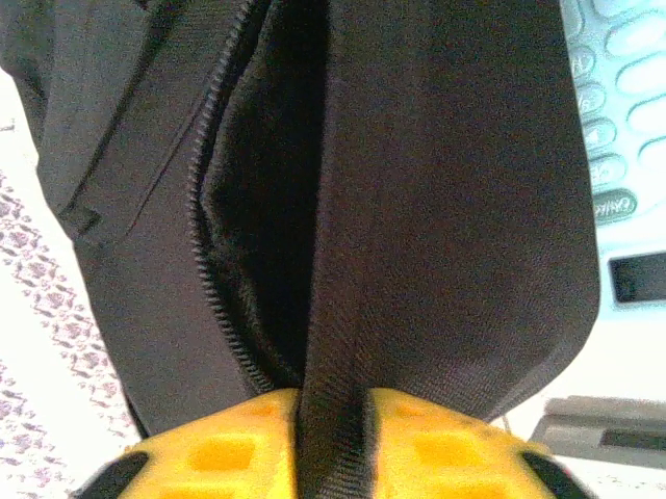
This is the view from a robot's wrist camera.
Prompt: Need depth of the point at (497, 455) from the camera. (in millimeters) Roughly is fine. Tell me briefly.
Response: It's roughly 66 millimetres from the lens.

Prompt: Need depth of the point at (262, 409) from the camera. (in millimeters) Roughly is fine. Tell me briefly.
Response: It's roughly 80 millimetres from the lens.

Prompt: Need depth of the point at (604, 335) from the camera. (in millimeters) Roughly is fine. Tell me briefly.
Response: It's roughly 204 millimetres from the lens.

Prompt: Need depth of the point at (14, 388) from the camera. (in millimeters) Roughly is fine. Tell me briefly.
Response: It's roughly 629 millimetres from the lens.

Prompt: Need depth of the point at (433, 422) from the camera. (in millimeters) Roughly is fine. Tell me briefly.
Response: It's roughly 75 millimetres from the lens.

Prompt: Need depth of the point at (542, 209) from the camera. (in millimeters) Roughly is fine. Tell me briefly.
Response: It's roughly 143 millimetres from the lens.

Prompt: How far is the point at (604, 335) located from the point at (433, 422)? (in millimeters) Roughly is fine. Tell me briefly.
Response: It comes to 175 millimetres.

